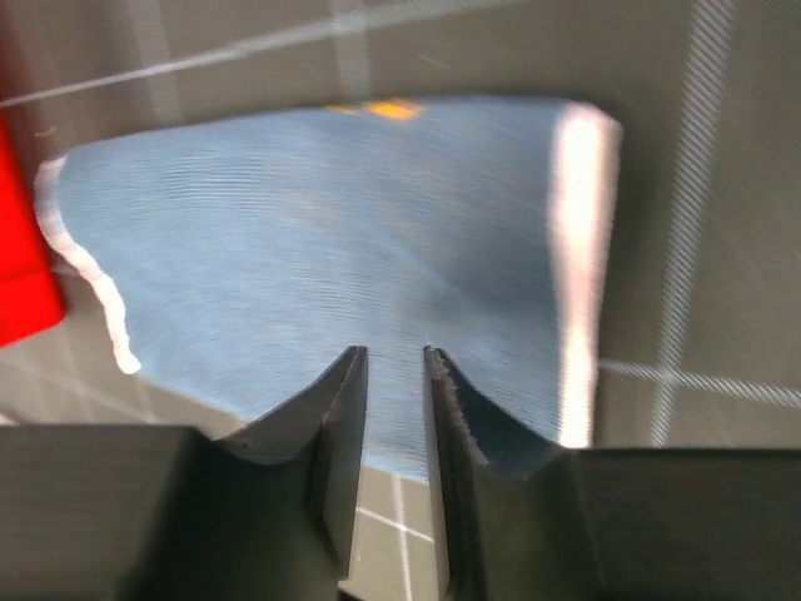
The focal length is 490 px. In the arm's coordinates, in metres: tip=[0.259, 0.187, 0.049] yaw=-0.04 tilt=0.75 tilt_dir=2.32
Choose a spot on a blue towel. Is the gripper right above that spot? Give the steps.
Blue towel: at (245, 247)
Spot straight below the gripper: (451, 318)
Gap right in the image ≈ -0.091 m
Gap up in the image ≈ 0.016 m
Image right, in the arm's axes = (cos(yaw), sin(yaw)) = (cos(-0.04), sin(-0.04)) = (0.999, -0.040)
Image up, in the arm's axes = (-sin(yaw), cos(yaw)) = (0.040, 0.999)
Move = gap right × image right + gap up × image up = -0.091 × (0.999, -0.040) + 0.016 × (0.040, 0.999) = (-0.090, 0.020) m
Goal = tip + move = (0.259, 0.187) + (-0.090, 0.020) = (0.169, 0.207) m
Distance to move = √((-0.090)² + 0.020²) = 0.092 m
Lined up (within 0.02 m)? 0.092 ≥ 0.02, so no
